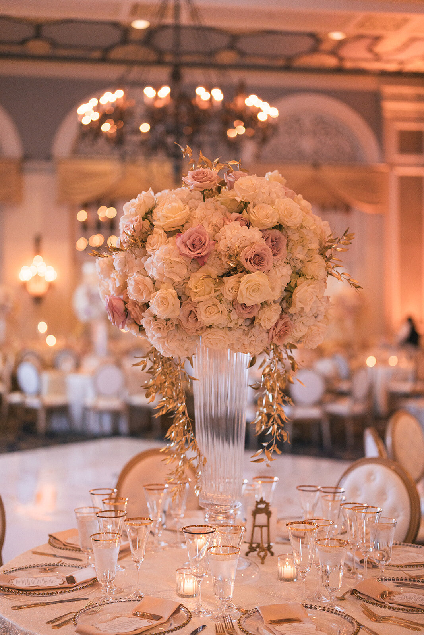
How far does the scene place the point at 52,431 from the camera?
8594mm

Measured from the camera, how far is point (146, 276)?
5.89 ft

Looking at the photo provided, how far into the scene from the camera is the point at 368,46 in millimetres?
9688

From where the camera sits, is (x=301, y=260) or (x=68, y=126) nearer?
(x=301, y=260)

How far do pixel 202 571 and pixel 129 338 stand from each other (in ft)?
29.2

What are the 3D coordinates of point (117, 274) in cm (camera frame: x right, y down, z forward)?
(-26, -12, 186)

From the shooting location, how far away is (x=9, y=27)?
9.09 meters

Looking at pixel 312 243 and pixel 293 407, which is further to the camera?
pixel 293 407

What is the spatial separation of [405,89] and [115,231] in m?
5.30

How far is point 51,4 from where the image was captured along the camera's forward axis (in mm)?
7605

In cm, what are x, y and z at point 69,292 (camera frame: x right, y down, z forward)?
(-225, -40, 1062)

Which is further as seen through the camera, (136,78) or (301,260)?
(136,78)

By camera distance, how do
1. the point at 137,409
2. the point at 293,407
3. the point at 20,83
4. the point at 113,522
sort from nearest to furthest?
the point at 113,522, the point at 293,407, the point at 137,409, the point at 20,83

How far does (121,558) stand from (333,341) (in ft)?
29.1

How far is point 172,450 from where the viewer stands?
2.05 meters

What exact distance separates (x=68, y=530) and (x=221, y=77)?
973cm

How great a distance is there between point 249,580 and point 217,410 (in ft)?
1.49

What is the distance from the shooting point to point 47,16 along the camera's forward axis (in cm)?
802

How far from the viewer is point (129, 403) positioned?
26.5ft

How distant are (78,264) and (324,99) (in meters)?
4.82

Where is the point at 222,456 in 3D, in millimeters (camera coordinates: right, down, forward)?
(30, 390, 1885)

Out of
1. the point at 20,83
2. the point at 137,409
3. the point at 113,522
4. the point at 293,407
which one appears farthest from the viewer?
the point at 20,83

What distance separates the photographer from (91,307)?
9.39 metres
